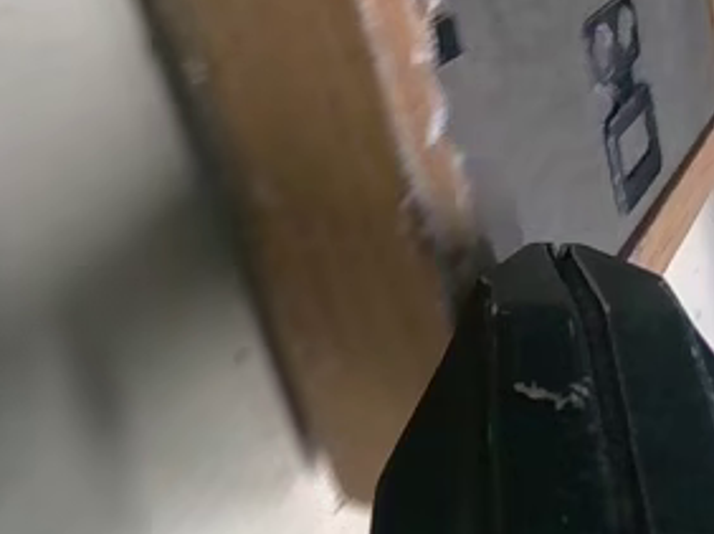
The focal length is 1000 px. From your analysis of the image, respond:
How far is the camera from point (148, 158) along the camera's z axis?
0.314 ft

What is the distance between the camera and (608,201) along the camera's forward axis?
14.0cm

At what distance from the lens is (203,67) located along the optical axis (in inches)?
3.71

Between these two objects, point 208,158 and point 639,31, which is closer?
point 208,158

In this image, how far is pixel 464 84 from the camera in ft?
0.33

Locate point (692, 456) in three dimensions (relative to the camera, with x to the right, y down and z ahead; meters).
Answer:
(0.021, 0.012, 0.062)

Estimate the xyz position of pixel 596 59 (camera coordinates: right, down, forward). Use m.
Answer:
(0.033, -0.029, 0.137)

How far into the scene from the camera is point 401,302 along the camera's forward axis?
9.5 centimetres

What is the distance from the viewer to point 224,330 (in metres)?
0.11

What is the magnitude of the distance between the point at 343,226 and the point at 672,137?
91 millimetres

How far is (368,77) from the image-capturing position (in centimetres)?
8.5

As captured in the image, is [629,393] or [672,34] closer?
[629,393]

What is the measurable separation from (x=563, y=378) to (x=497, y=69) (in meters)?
0.05

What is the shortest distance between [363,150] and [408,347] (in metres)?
0.02

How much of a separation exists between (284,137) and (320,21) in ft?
0.04

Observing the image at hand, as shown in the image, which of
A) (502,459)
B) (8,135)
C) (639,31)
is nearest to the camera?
(502,459)

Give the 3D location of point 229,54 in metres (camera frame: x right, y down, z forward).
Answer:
(-0.011, -0.019, 0.092)

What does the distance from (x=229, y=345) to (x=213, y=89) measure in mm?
28

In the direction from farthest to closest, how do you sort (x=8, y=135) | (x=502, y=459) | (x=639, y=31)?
(x=639, y=31), (x=8, y=135), (x=502, y=459)

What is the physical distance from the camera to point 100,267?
0.315 feet

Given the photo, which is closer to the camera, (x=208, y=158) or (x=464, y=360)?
(x=464, y=360)

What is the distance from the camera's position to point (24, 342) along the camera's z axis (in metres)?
0.09

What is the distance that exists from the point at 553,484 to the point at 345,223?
0.04 metres
